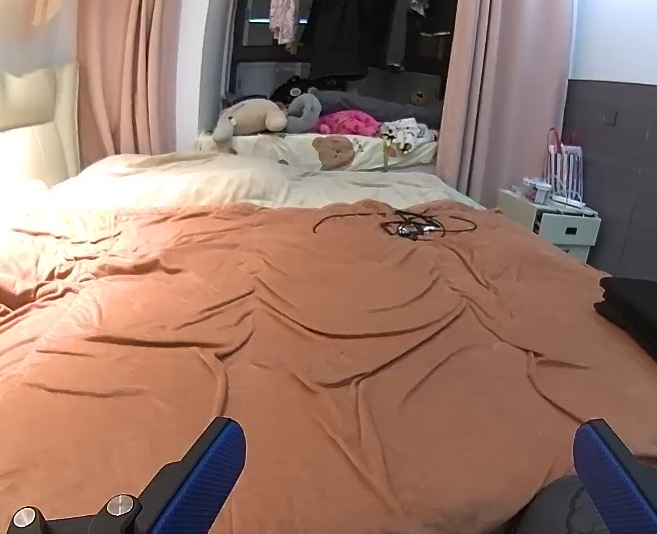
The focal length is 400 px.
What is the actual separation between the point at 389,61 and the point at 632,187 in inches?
54.95

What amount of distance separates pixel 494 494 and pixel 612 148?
73.61 inches

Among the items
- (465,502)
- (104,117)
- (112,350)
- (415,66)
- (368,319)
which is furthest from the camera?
(415,66)

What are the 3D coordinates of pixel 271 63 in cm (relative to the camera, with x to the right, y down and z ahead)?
(-44.1, -137.4, 246.6)

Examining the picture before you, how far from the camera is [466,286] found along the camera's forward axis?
73.1 cm

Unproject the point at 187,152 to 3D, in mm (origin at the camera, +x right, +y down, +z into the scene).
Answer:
(-608, -483, 1573)

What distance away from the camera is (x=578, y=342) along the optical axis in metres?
0.553

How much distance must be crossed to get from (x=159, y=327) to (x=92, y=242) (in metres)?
0.506

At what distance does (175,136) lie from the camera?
1.750 meters

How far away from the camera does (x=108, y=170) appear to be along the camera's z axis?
4.272ft

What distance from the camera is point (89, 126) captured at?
1.598 metres

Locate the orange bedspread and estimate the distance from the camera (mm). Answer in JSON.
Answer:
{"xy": [304, 345], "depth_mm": 550}

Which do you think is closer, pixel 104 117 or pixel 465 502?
pixel 465 502

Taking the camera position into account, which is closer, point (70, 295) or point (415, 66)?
point (70, 295)

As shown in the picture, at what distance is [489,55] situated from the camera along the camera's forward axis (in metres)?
1.605

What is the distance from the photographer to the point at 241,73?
2469 mm

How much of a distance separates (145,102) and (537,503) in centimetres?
194.0

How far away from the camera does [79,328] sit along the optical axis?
56.4cm
